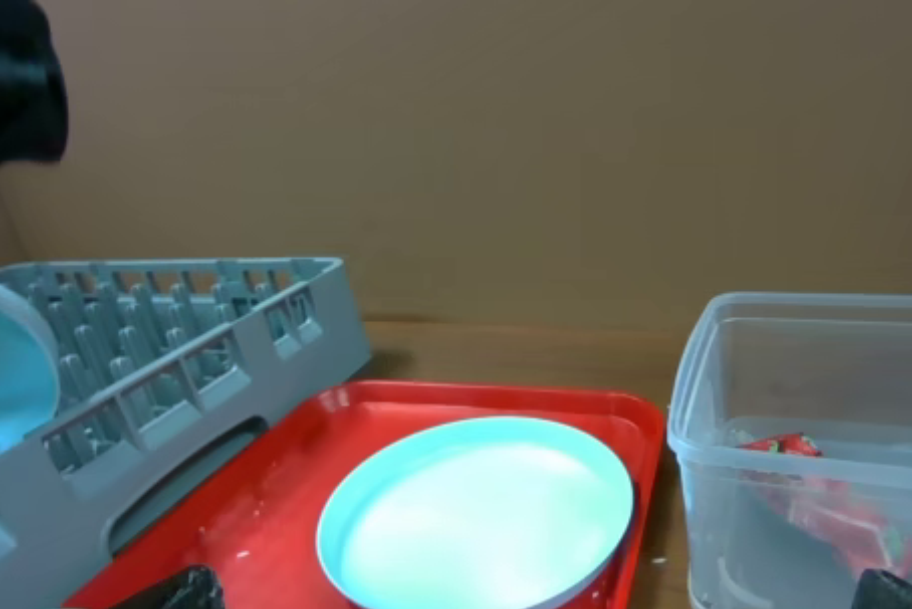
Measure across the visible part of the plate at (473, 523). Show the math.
Real size ≈ 18.0 cm
Edge pixels: (322, 564), (632, 487)
Apparent size = √((632 - 322)² + (564 - 487)²) = 319 px
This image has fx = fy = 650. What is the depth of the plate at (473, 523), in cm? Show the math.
Distance from the camera = focal length · real size / apparent size = 650 · 18.0 / 319 = 36.7 cm
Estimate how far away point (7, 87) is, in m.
0.270
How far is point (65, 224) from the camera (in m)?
0.858
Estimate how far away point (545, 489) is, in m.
0.416
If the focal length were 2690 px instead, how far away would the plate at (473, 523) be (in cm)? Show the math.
Distance from the camera = focal length · real size / apparent size = 2690 · 18.0 / 319 = 151.8 cm
